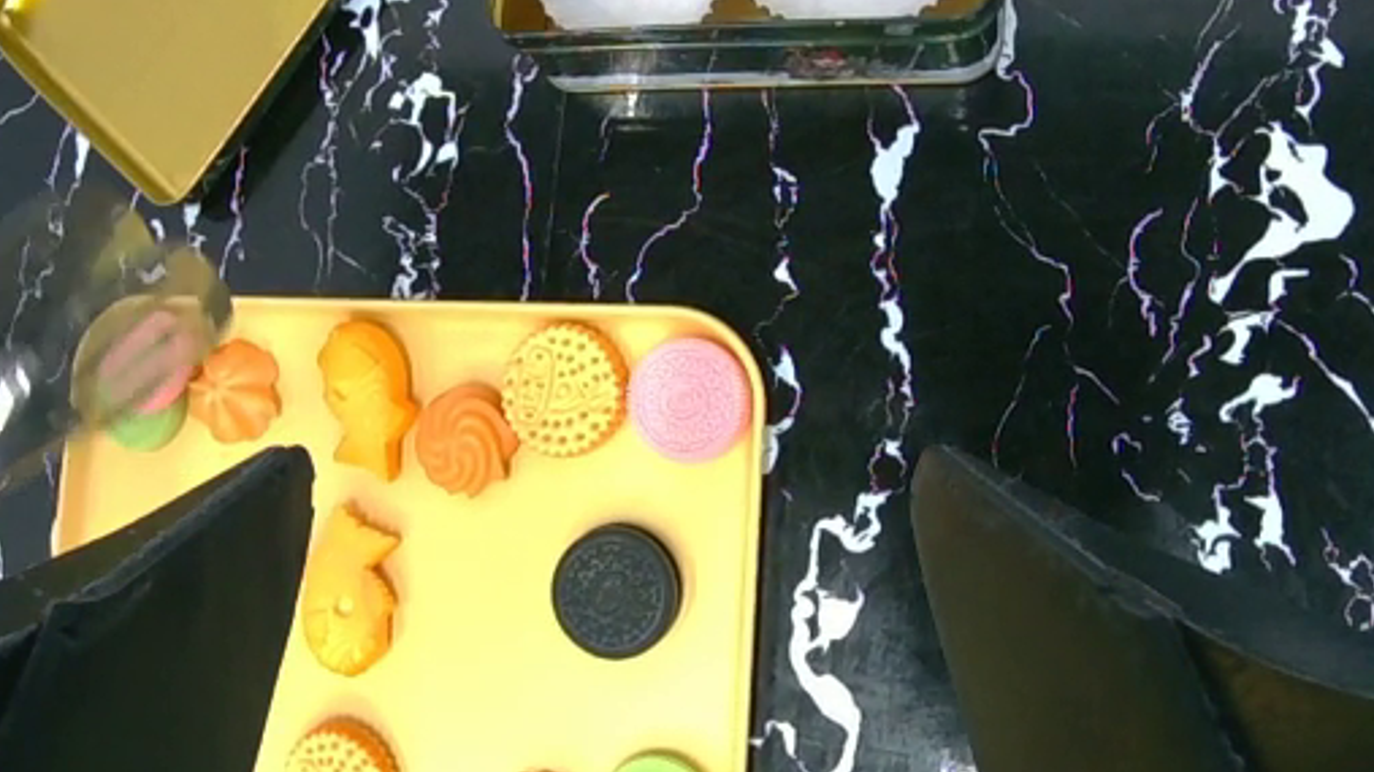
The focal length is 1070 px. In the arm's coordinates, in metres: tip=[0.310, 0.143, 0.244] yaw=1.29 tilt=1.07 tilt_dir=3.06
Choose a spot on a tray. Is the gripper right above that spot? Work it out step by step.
Tray: at (481, 694)
Going straight down, the gripper lands at: (847, 493)
Error right in the image ≈ -0.138 m
Error up in the image ≈ -0.072 m
Image right, in the arm's axes = (cos(yaw), sin(yaw)) = (cos(1.29), sin(1.29)) = (0.277, 0.961)
Image up, in the arm's axes = (-sin(yaw), cos(yaw)) = (-0.961, 0.277)
Move = error right × image right + error up × image up = -0.138 × (0.277, 0.961) + (-0.072) × (-0.961, 0.277) = (0.031, -0.153) m
Goal = tip + move = (0.310, 0.143) + (0.031, -0.153) = (0.341, -0.010) m
Distance to move = √(0.031² + (-0.153)²) = 0.156 m
Lined up (within 0.02 m)? 0.156 ≥ 0.02, so no
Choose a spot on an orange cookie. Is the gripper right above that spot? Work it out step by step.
Orange cookie: at (342, 770)
Going straight down, the gripper lands at: (847, 493)
Error right in the image ≈ -0.191 m
Error up in the image ≈ -0.101 m
Image right, in the arm's axes = (cos(yaw), sin(yaw)) = (cos(1.29), sin(1.29)) = (0.277, 0.961)
Image up, in the arm's axes = (-sin(yaw), cos(yaw)) = (-0.961, 0.277)
Move = error right × image right + error up × image up = -0.191 × (0.277, 0.961) + (-0.101) × (-0.961, 0.277) = (0.044, -0.212) m
Goal = tip + move = (0.310, 0.143) + (0.044, -0.212) = (0.354, -0.069) m
Distance to move = √(0.044² + (-0.212)²) = 0.217 m
Lined up (within 0.02 m)? 0.217 ≥ 0.02, so no
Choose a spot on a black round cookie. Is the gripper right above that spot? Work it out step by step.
Black round cookie: at (619, 581)
Going straight down, the gripper lands at: (847, 493)
Error right in the image ≈ -0.078 m
Error up in the image ≈ -0.029 m
Image right, in the arm's axes = (cos(yaw), sin(yaw)) = (cos(1.29), sin(1.29)) = (0.277, 0.961)
Image up, in the arm's axes = (-sin(yaw), cos(yaw)) = (-0.961, 0.277)
Move = error right × image right + error up × image up = -0.078 × (0.277, 0.961) + (-0.029) × (-0.961, 0.277) = (0.006, -0.083) m
Goal = tip + move = (0.310, 0.143) + (0.006, -0.083) = (0.316, 0.060) m
Distance to move = √(0.006² + (-0.083)²) = 0.083 m
Lined up (within 0.02 m)? 0.083 ≥ 0.02, so no
